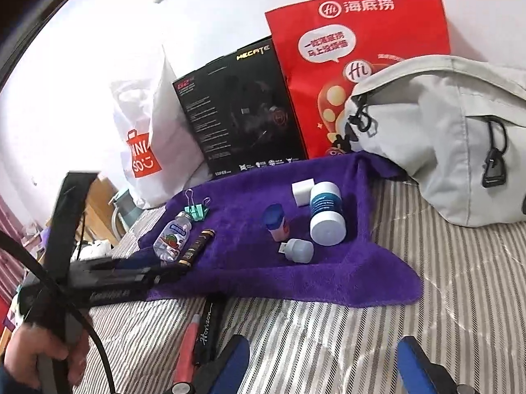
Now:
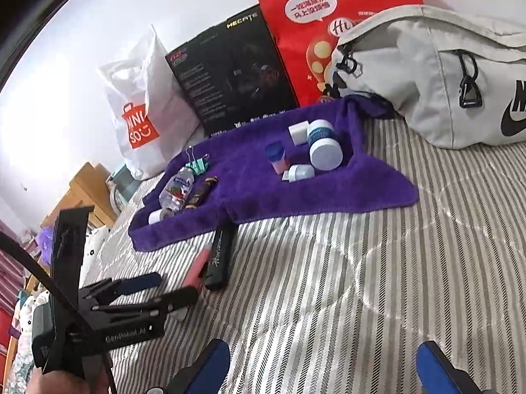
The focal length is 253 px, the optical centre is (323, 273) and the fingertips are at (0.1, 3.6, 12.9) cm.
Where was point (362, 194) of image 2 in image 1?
[362, 290]
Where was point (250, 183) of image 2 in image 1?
[246, 247]
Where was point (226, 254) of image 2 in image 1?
[215, 330]
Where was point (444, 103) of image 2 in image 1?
[464, 178]
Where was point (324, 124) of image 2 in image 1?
[330, 188]
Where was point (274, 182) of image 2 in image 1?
[270, 257]
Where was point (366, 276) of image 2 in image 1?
[354, 385]
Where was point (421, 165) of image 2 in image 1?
[430, 248]
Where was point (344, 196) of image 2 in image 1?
[341, 290]
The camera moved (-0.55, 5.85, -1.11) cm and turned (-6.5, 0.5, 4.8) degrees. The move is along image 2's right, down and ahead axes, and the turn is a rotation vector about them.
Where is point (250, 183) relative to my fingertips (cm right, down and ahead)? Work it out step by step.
Match in image 1: (246, 247)
Lens distortion: too large to triangulate
Depth ≈ 30.1 cm
Right of the camera ≈ -9.5 cm
Down from the camera ≈ -11.5 cm
From the fingertips = (right, down, depth) - fingertips = (-9.5, -11.5, 30.1) - (0.1, 3.6, 12.9) = (-9.6, -15.1, 17.2) cm
Would closing now pinch that exact spot? no
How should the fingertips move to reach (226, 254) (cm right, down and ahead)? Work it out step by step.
Match in image 1: (215, 330)
Lens distortion: too large to triangulate
Depth ≈ 23.9 cm
Right of the camera ≈ -9.7 cm
Down from the camera ≈ -1.9 cm
From the fingertips = (right, down, depth) - fingertips = (-9.7, -1.9, 23.9) - (0.1, 3.6, 12.9) = (-9.8, -5.5, 11.0) cm
Would closing now pinch that exact spot? no
